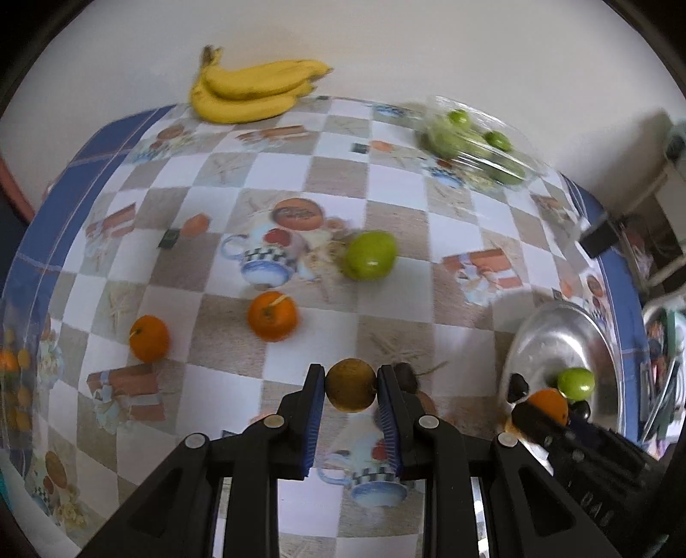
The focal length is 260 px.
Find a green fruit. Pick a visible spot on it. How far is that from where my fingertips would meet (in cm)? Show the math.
Where the fingertips would meet: at (347, 370), depth ~ 13.1 cm
Green fruit: at (370, 255), depth ~ 19.8 cm
Forward = object depth - fingertip depth = 19.8 - 13.1 = 6.7 cm
Right of the fingertips ~ 1.7 cm
Down from the fingertips ~ -7.0 cm
Straight-line distance = sqrt(forward**2 + right**2 + down**2) = sqrt(6.7**2 + 1.7**2 + (-7.0)**2) = 9.8 cm
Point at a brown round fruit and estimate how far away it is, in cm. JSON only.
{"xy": [352, 385], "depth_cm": 11.3}
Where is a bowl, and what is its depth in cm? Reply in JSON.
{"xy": [553, 338], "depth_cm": 22.7}
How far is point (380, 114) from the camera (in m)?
0.34
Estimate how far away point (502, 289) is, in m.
0.24
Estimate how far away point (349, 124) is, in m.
0.31
